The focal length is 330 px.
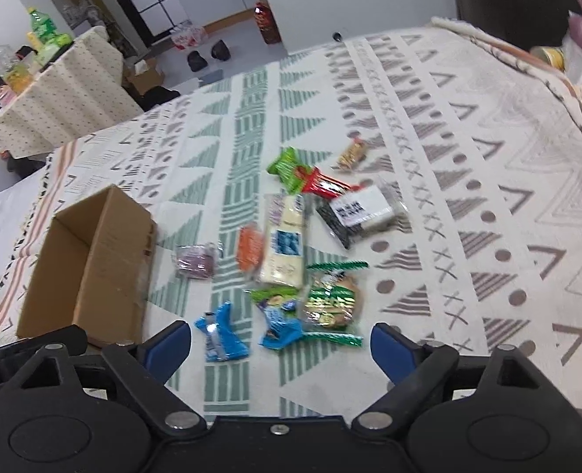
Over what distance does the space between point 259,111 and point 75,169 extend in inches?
21.02

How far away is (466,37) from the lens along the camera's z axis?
0.488 meters

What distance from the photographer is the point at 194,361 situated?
314 mm

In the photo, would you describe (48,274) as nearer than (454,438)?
No

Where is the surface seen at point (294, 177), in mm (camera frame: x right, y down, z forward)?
(4, -72, 398)

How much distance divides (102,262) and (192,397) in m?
0.172

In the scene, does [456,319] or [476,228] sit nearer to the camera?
[456,319]

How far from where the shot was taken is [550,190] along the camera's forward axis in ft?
0.900

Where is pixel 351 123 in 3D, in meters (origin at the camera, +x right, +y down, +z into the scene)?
(0.087, -0.161, 0.446)

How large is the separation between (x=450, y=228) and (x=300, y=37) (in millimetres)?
1515

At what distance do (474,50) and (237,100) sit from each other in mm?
461

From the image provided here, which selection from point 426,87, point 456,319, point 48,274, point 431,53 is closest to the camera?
point 456,319

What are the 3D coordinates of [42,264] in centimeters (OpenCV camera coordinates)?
(-34.9, 3.6, 36.3)

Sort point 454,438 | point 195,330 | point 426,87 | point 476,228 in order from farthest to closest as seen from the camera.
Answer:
point 426,87 > point 195,330 > point 476,228 > point 454,438

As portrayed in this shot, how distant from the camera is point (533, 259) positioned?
251mm

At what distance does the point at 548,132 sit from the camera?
0.975 ft

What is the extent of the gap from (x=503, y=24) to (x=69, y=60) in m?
1.172

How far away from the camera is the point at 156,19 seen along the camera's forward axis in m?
2.613

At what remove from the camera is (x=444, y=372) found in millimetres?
73

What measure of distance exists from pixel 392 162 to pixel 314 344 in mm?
237

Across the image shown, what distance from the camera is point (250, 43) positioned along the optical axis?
1.911m

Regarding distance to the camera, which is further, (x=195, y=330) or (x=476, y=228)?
(x=195, y=330)

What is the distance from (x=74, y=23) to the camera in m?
2.027
